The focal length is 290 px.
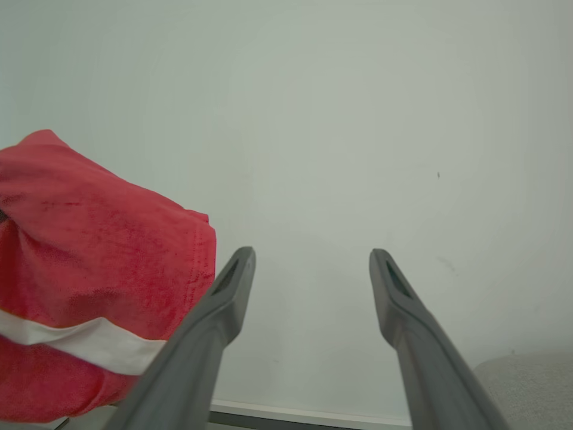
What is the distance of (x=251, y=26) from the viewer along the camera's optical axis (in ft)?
1.770

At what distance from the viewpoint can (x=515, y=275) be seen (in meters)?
0.477

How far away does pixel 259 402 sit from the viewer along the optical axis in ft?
2.263

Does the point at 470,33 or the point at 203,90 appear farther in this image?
the point at 203,90

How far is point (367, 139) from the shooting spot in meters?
0.516

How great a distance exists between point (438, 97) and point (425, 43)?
0.086 metres

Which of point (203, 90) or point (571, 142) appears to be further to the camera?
point (203, 90)

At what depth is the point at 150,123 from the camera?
63.4 cm

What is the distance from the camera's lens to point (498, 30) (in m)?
0.430

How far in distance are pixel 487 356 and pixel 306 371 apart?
382 mm

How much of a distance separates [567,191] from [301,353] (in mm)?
593

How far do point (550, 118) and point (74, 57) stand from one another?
0.906 m

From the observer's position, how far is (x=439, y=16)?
452 mm

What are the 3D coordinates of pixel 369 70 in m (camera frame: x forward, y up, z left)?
(0.497, 0.242, -0.137)

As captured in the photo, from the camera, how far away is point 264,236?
60.5 cm

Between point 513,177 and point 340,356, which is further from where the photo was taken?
point 340,356

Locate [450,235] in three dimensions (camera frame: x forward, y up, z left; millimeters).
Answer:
(501, -35, -294)

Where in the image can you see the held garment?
(71, 263)
